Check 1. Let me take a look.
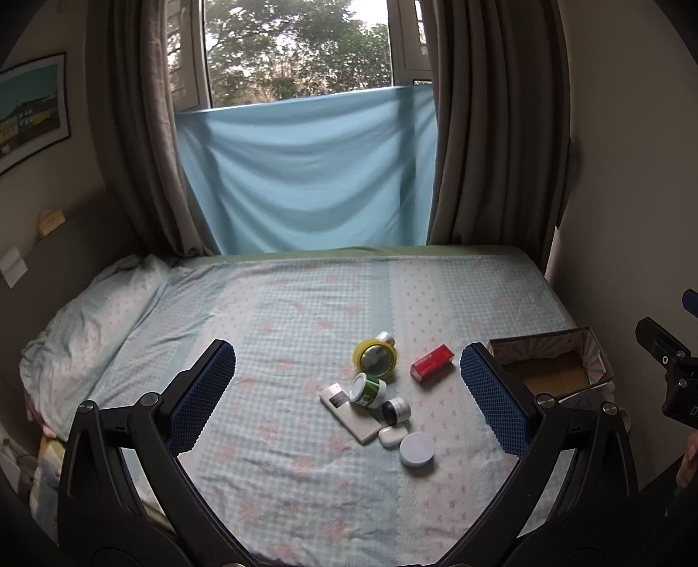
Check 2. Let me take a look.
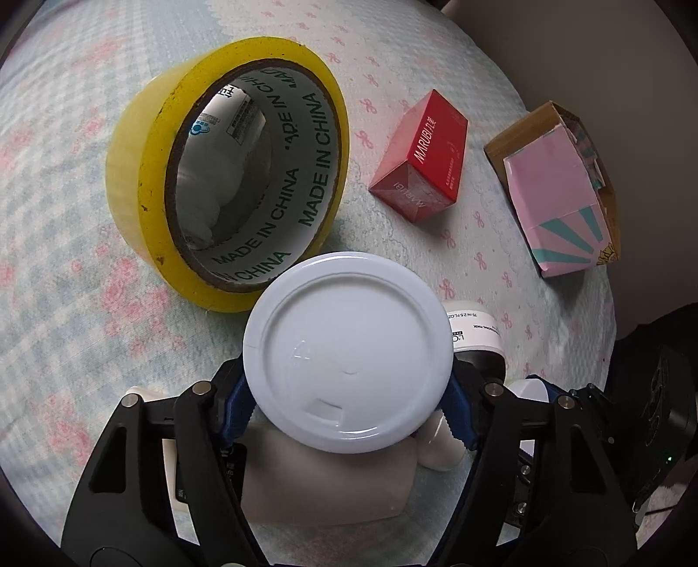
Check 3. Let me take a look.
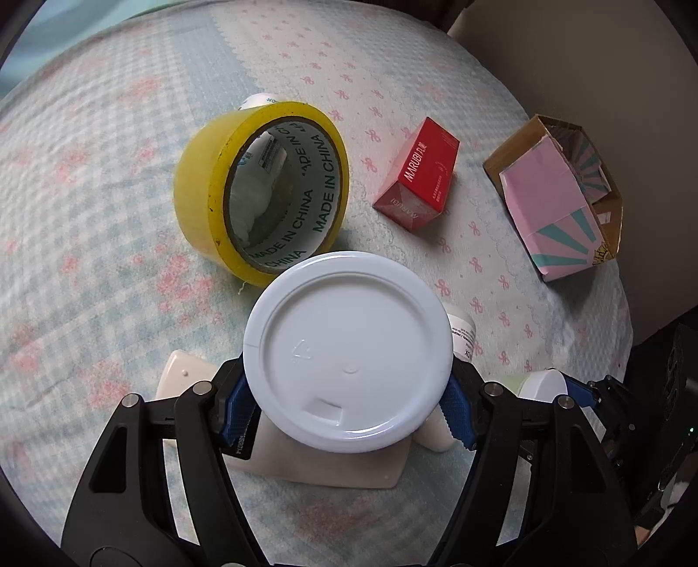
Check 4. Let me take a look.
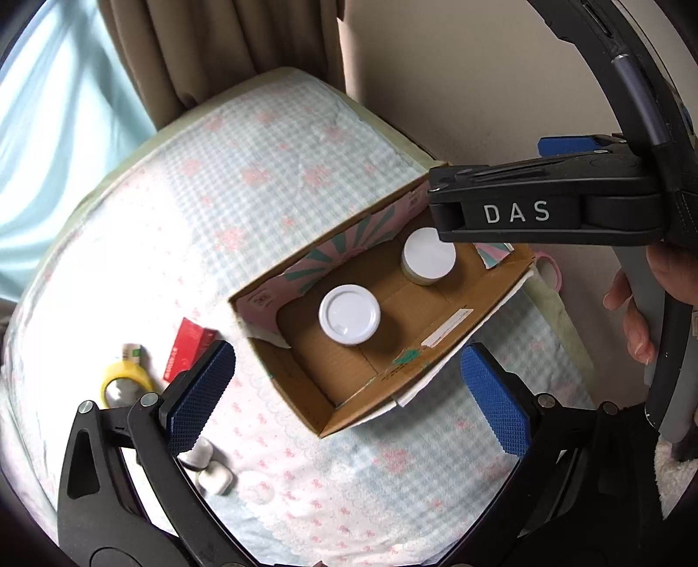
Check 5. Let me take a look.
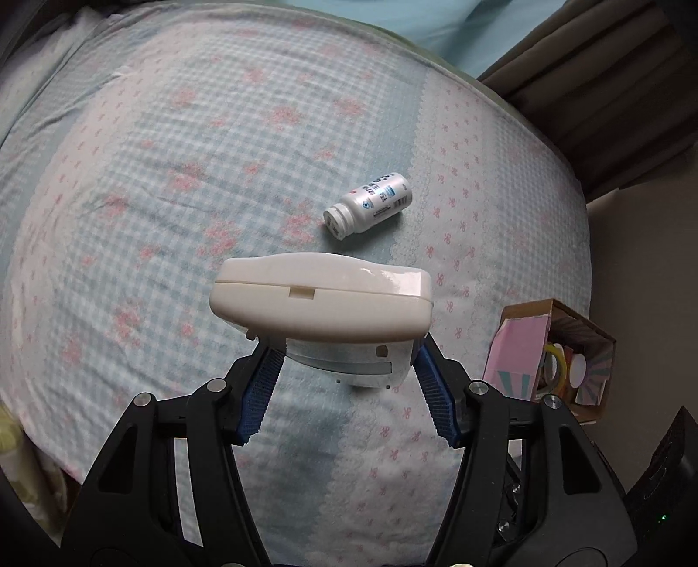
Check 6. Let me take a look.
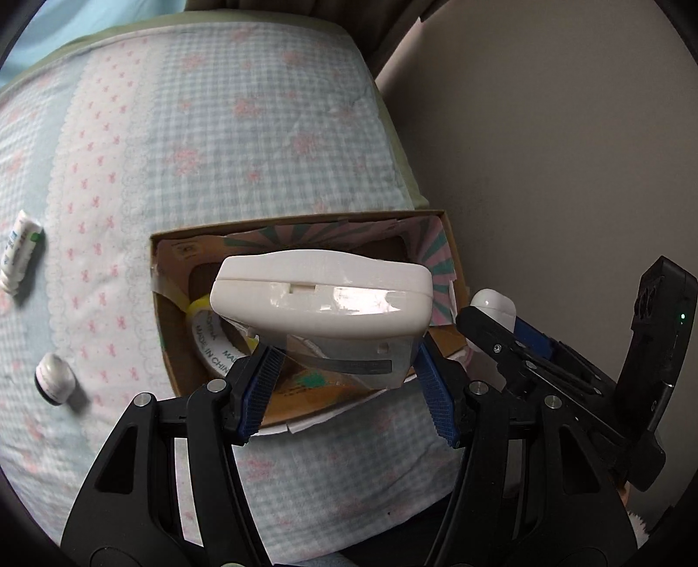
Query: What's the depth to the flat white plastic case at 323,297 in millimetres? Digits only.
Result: 74
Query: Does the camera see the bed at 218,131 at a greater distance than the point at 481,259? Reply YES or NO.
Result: NO
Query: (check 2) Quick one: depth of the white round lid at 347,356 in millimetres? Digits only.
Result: 82
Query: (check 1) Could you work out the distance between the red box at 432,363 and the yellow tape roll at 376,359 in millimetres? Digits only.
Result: 135
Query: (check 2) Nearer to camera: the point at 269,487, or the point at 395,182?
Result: point at 269,487
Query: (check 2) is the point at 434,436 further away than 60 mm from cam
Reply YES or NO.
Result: YES
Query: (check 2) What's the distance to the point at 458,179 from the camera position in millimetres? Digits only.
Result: 156
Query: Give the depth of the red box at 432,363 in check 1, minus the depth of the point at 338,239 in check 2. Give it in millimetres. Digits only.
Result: 427
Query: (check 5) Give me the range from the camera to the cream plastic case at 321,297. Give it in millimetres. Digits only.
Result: 73
